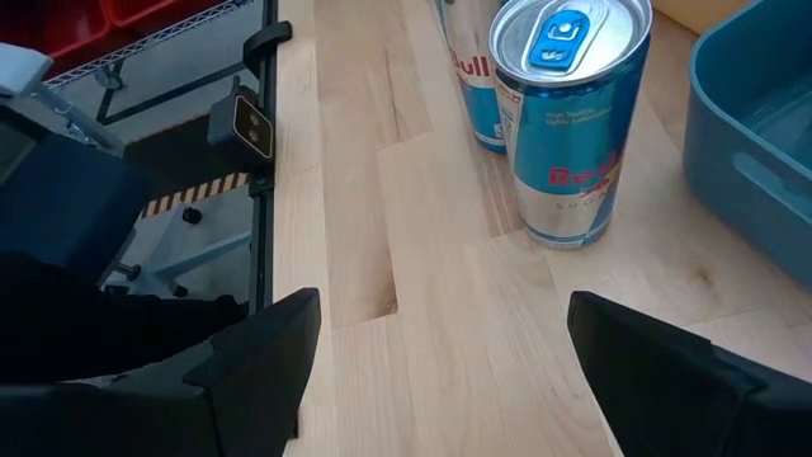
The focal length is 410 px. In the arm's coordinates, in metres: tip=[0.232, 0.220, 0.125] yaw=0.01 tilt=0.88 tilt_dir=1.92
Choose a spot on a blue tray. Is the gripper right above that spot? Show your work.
Blue tray: at (749, 133)
Where the gripper would land: (519, 368)
Offset right in the picture ≈ 0.106 m
Offset up in the picture ≈ 0.072 m
Picture right, in the arm's axes = (cos(yaw), sin(yaw)) = (cos(0.01), sin(0.01)) = (1.000, 0.010)
Picture up, in the arm's axes = (-sin(yaw), cos(yaw)) = (-0.010, 1.000)
Move = offset right × picture right + offset up × picture up = 0.106 × (1.000, 0.010) + 0.072 × (-0.010, 1.000) = (0.105, 0.073) m
New position = tip + move = (0.232, 0.220) + (0.105, 0.073) = (0.337, 0.293) m
Distance to move = √(0.105² + 0.073²) = 0.128 m
Lined up (within 0.02 m)? 0.128 ≥ 0.02, so no
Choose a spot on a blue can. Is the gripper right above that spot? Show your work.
Blue can: at (567, 45)
Where the gripper would land: (519, 368)
Offset right in the picture ≈ 0.044 m
Offset up in the picture ≈ 0.086 m
Picture right, in the arm's axes = (cos(yaw), sin(yaw)) = (cos(0.01), sin(0.01)) = (1.000, 0.010)
Picture up, in the arm's axes = (-sin(yaw), cos(yaw)) = (-0.010, 1.000)
Move = offset right × picture right + offset up × picture up = 0.044 × (1.000, 0.010) + 0.086 × (-0.010, 1.000) = (0.043, 0.086) m
New position = tip + move = (0.232, 0.220) + (0.043, 0.086) = (0.275, 0.306) m
Distance to move = √(0.043² + 0.086²) = 0.096 m
Lined up (within 0.02 m)? 0.096 ≥ 0.02, so no
